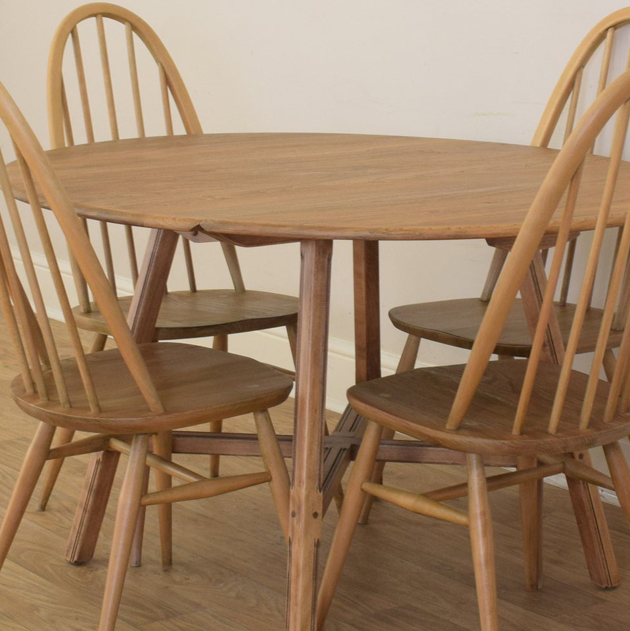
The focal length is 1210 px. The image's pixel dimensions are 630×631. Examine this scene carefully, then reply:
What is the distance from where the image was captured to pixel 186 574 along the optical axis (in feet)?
7.27

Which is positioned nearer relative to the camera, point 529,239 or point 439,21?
point 529,239

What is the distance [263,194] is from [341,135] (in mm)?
766

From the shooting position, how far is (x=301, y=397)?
1.85 m

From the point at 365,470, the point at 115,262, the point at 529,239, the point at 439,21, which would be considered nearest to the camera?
the point at 529,239

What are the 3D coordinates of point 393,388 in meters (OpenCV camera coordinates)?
(0.13, 0.12, 1.94)

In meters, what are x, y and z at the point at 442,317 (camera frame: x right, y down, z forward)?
(0.25, 0.00, 2.40)

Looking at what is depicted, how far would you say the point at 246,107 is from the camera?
3.36 m

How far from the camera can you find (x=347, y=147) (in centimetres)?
241

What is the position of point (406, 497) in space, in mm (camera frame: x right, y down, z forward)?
(138, 276, 1826)

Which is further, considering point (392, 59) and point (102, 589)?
point (392, 59)

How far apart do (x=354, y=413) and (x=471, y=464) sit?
2.00ft

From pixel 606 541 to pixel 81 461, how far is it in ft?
4.04

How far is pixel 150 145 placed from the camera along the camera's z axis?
8.01 ft

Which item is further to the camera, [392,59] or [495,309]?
[392,59]

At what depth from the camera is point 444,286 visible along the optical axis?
298 centimetres

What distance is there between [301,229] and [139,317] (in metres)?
0.68

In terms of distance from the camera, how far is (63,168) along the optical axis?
213cm

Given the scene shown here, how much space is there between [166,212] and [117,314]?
0.54 feet

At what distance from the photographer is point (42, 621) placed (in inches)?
78.9

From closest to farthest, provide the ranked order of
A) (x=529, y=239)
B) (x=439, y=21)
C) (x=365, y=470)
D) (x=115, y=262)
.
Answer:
(x=529, y=239) → (x=365, y=470) → (x=439, y=21) → (x=115, y=262)

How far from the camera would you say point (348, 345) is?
3.21m

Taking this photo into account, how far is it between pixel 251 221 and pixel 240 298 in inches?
34.9
